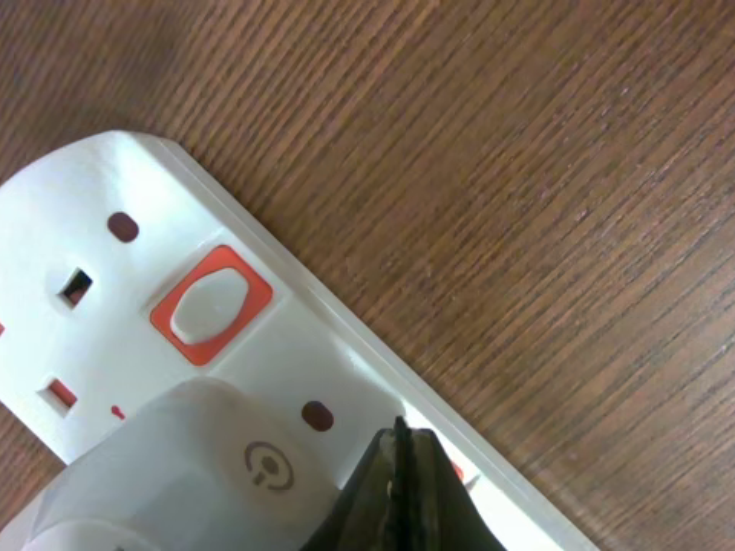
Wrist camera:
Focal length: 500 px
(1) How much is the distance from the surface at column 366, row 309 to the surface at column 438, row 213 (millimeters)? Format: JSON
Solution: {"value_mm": 29}
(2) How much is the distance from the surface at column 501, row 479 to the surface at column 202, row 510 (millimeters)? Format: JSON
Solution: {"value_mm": 64}
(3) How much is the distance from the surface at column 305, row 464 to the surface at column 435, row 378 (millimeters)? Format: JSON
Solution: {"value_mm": 44}
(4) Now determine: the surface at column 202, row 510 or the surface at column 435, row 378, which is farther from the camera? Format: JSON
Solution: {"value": "surface at column 435, row 378"}
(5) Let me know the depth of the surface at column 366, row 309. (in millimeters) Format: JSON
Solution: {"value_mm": 123}
